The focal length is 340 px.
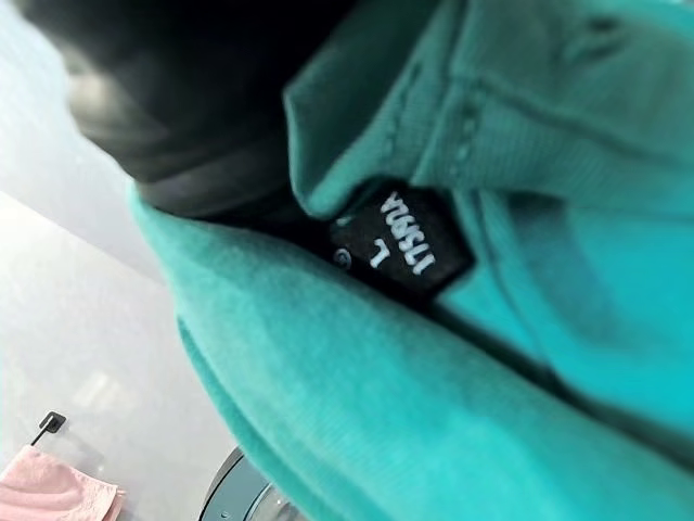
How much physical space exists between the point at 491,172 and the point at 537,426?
0.165 feet

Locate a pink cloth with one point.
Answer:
(54, 488)

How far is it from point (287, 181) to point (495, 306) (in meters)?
0.05

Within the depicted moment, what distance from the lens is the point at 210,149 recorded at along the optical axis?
0.253 ft

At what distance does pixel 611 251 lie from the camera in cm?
6.9

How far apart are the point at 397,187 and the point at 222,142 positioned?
0.133 feet

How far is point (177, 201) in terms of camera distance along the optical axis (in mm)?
87

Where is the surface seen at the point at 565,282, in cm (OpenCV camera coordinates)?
(4.9, 0.2, 7.1)

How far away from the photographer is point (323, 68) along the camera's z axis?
6.4cm

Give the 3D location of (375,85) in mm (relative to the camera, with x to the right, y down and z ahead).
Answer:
(9, -38, 69)

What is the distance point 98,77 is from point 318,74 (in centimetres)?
4.3

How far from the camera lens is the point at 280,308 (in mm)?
74

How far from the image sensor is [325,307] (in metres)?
0.07

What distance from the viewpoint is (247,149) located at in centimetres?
7.7

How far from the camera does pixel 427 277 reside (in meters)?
0.08
